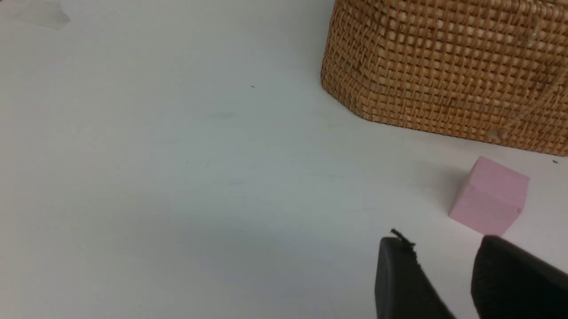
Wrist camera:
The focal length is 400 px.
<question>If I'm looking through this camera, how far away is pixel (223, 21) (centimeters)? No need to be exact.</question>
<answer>43cm.</answer>
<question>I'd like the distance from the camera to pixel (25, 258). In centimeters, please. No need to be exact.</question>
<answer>21cm.</answer>
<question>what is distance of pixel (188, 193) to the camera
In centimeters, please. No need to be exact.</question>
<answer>26cm.</answer>
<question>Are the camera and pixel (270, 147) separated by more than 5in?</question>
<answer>Yes.</answer>
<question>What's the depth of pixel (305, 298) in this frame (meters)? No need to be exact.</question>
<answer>0.22m.</answer>
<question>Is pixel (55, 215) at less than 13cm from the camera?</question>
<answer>No.</answer>
